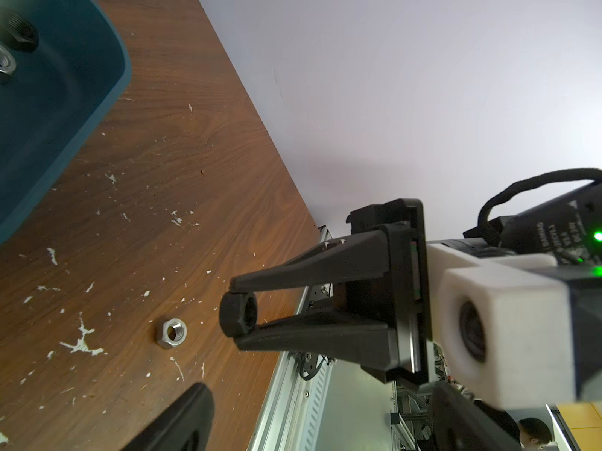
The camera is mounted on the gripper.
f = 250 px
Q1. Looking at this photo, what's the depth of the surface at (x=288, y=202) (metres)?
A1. It's about 0.58 m away.

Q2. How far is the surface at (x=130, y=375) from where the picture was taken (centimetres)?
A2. It's 21 cm away.

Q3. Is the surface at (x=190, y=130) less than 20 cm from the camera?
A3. No.

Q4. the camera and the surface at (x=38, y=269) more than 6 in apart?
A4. Yes.

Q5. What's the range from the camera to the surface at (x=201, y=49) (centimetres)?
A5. Around 49 cm.

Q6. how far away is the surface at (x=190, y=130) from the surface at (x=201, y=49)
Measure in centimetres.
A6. 20 cm

